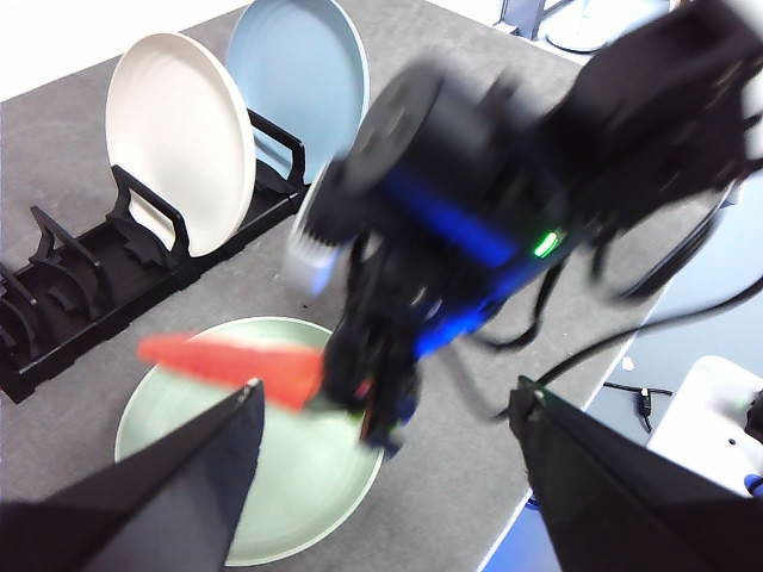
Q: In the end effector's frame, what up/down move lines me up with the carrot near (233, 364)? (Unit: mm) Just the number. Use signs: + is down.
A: 71
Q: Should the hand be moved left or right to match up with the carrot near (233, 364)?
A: left
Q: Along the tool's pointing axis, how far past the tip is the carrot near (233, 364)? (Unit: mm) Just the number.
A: 147
